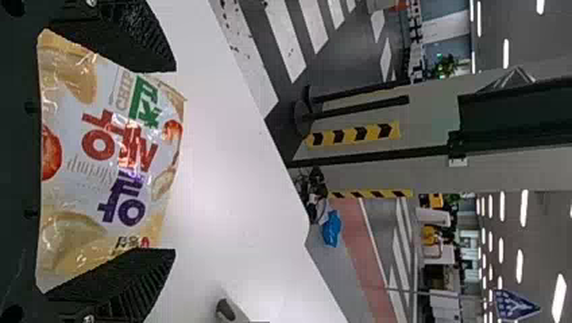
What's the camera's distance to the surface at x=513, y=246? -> 26.2 feet.
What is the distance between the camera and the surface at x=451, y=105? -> 7.4 feet.
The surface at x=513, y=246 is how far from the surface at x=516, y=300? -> 16.7 feet.
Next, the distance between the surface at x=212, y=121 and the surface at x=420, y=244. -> 34.1 feet.
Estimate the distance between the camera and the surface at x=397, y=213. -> 21.9 feet.
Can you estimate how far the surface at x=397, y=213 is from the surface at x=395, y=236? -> 1.9 feet.
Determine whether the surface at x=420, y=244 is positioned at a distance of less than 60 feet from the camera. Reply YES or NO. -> YES.
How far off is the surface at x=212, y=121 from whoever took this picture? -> 1.6 feet.
